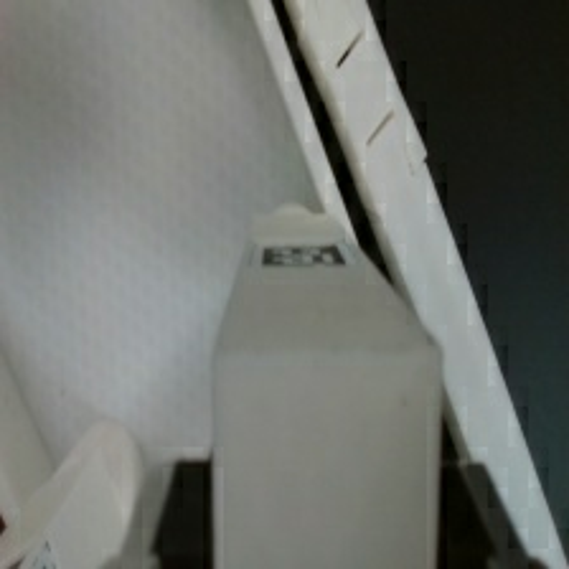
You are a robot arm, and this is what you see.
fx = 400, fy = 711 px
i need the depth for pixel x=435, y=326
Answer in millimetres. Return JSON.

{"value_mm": 159}

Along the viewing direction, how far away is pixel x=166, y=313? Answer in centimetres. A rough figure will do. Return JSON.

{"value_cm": 18}

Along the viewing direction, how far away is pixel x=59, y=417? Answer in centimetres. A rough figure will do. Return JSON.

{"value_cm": 19}

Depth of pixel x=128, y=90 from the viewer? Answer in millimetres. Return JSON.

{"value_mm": 174}

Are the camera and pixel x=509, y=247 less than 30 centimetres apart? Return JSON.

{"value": true}

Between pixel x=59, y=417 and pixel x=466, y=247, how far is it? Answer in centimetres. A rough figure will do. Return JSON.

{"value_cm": 19}

